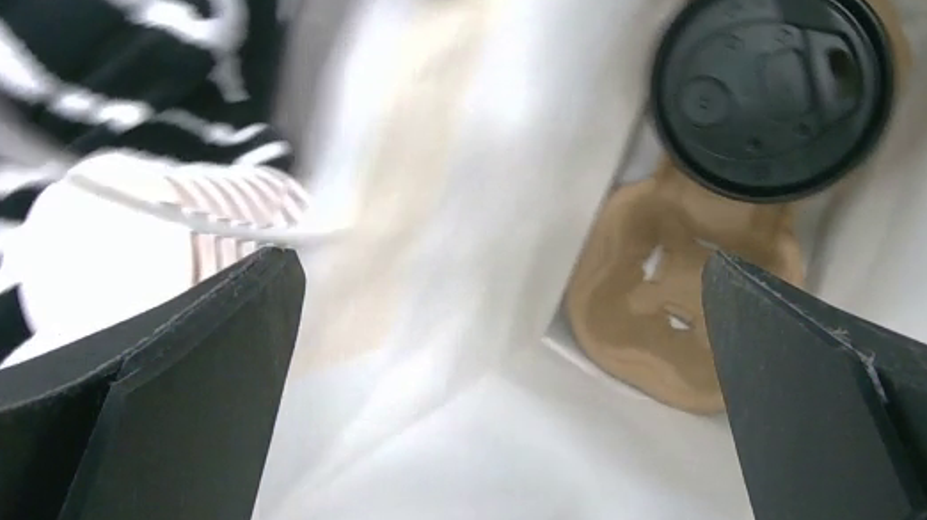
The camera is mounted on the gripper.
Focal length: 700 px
1. In the left-right direction, how far is the black lid at column 773, row 71 from the fingers, in cm?
10.0 cm to the right.
2. Is the tan pulp cup carrier sitting left or right of the fingertips?
Right.
3. how much further forward from the jaw tips to the black lid at column 773, row 71
Give it in cm.
11.6 cm.
4. Does the TCP fall short of the tan pulp cup carrier after 4 cm along its heading? Yes or no?
Yes.
